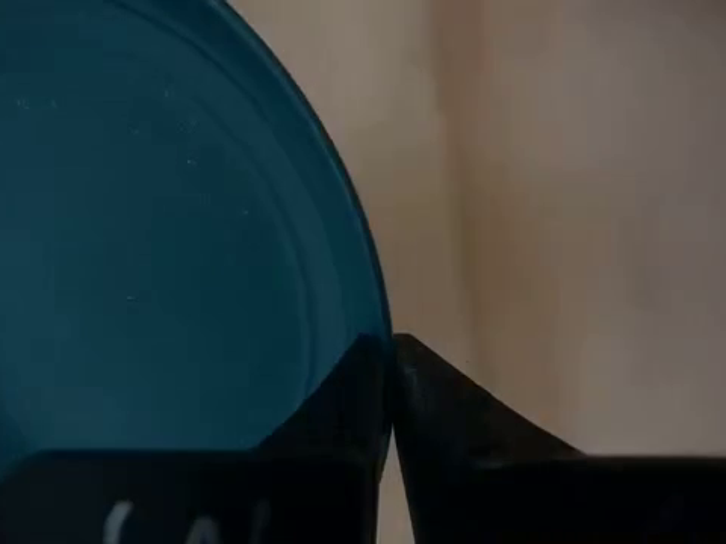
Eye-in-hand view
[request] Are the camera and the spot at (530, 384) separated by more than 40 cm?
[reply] no
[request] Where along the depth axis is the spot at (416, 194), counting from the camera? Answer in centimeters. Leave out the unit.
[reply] 22.3
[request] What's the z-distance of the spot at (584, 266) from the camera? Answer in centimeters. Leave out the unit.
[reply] 20.3
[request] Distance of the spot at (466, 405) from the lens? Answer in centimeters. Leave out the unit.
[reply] 7.2
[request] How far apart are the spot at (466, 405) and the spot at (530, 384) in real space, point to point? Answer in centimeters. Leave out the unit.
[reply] 15.6
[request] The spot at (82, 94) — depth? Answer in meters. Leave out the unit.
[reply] 0.124
